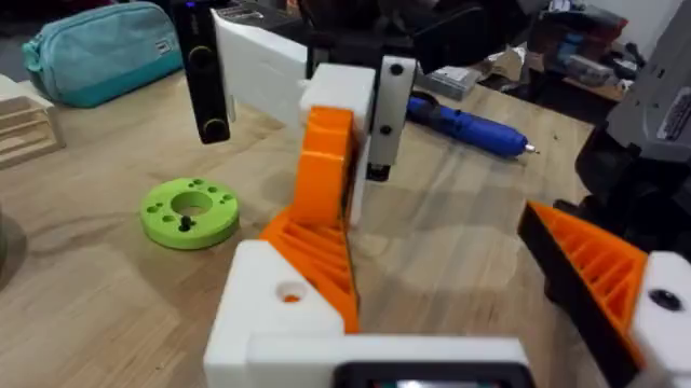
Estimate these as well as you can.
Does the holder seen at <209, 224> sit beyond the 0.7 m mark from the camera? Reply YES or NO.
NO
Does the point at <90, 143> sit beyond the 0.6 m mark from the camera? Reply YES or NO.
NO
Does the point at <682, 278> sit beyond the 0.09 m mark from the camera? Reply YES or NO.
YES
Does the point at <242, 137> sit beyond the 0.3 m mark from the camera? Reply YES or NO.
YES
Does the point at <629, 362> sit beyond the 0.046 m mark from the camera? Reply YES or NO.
YES
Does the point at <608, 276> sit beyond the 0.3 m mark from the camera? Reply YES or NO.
NO
